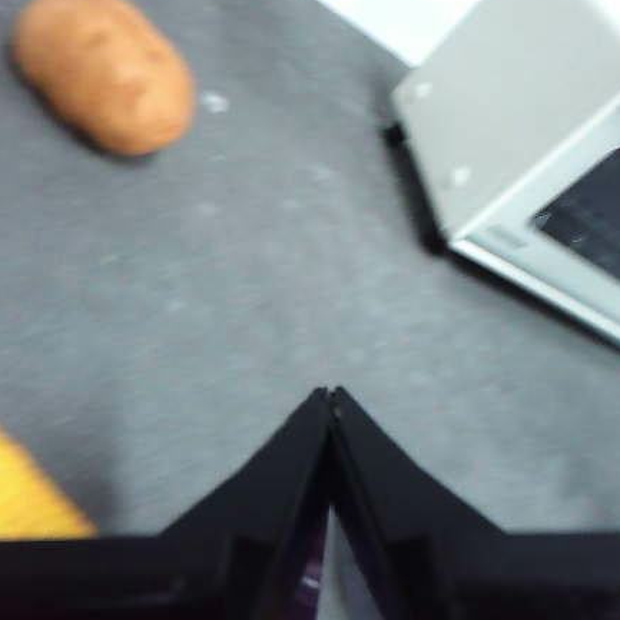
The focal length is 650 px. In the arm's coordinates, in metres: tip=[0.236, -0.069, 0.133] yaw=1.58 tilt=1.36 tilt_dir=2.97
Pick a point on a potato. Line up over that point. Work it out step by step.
Potato: pixel (106, 70)
Where the gripper would land: below the picture
Offset right in the picture ≈ -0.077 m
Offset up in the picture ≈ 0.215 m
Picture right, in the arm's axes = (cos(yaw), sin(yaw)) = (cos(1.58), sin(1.58)) = (-0.009, 1.000)
Picture up, in the arm's axes = (-sin(yaw), cos(yaw)) = (-1.000, -0.009)
Move = offset right × picture right + offset up × picture up = -0.077 × (-0.009, 1.000) + 0.215 × (-1.000, -0.009) = (-0.214, -0.079) m
Goal = tip + move = (0.236, -0.069) + (-0.214, -0.079) = (0.022, -0.148) m
Distance to move = √((-0.214)² + (-0.079)²) = 0.228 m
Lined up already (within 0.02 m)? 0.228 ≥ 0.02, so no
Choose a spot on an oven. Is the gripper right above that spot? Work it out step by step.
Oven: pixel (590, 176)
Where the gripper would land: below the picture
Offset right in the picture ≈ 0.216 m
Offset up in the picture ≈ 0.329 m
Picture right, in the arm's axes = (cos(yaw), sin(yaw)) = (cos(1.58), sin(1.58)) = (-0.009, 1.000)
Picture up, in the arm's axes = (-sin(yaw), cos(yaw)) = (-1.000, -0.009)
Move = offset right × picture right + offset up × picture up = 0.216 × (-0.009, 1.000) + 0.329 × (-1.000, -0.009) = (-0.331, 0.213) m
Goal = tip + move = (0.236, -0.069) + (-0.331, 0.213) = (-0.095, 0.144) m
Distance to move = √((-0.331)² + 0.213²) = 0.394 m
Lined up (within 0.02 m)? 0.394 ≥ 0.02, so no
